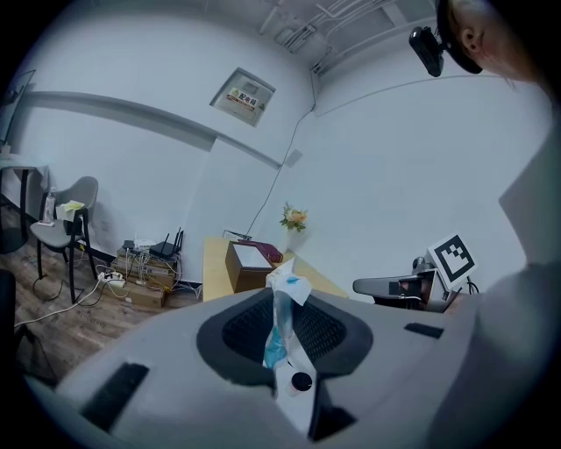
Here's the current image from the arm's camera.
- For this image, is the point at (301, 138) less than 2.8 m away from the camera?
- yes
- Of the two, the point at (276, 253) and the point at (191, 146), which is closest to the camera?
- the point at (276, 253)
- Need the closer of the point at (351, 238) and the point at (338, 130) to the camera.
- the point at (351, 238)
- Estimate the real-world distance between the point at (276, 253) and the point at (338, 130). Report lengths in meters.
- roughly 1.084 m
